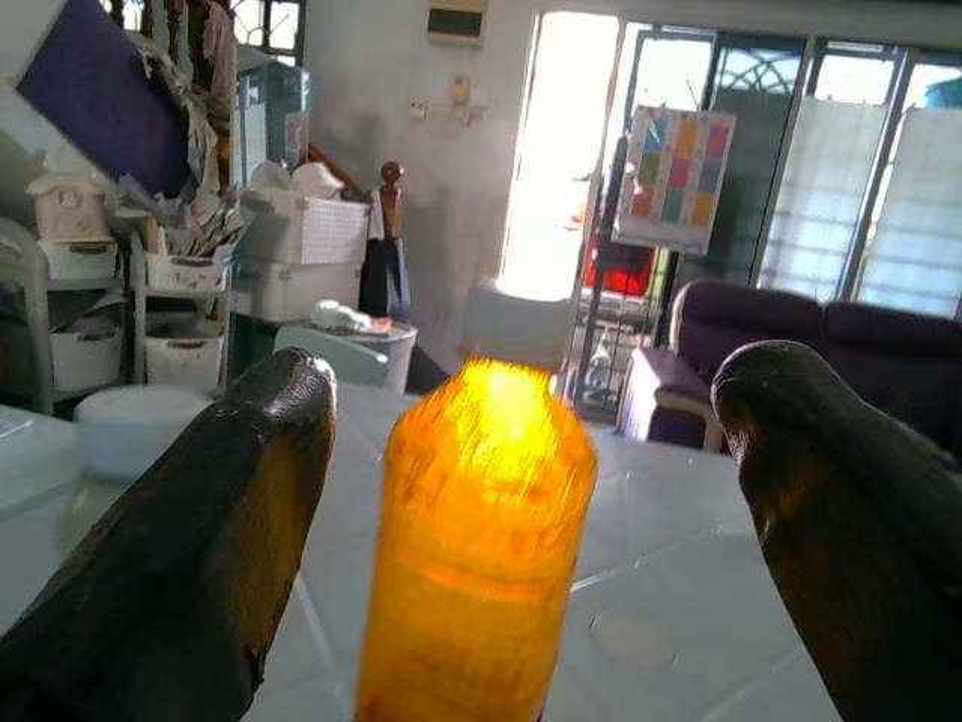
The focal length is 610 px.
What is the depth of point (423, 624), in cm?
13.4
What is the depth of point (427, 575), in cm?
13.1
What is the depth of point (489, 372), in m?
0.14
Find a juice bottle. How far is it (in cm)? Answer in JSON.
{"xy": [483, 542], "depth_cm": 12.6}
